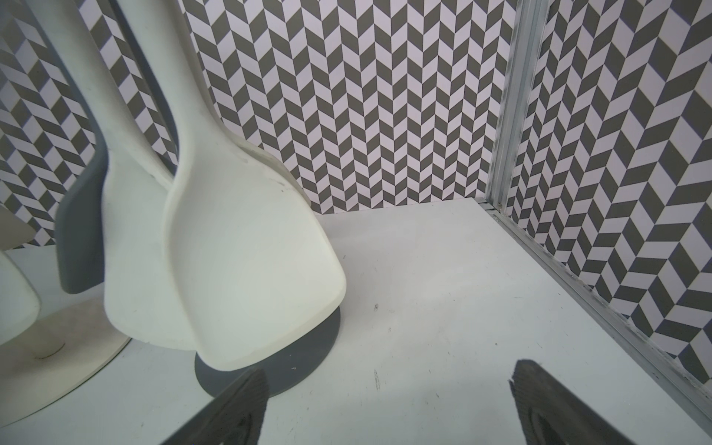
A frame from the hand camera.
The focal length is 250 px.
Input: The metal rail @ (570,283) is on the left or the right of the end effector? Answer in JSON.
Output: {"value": "right"}
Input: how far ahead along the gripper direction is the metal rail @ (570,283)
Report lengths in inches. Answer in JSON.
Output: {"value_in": 8.0}
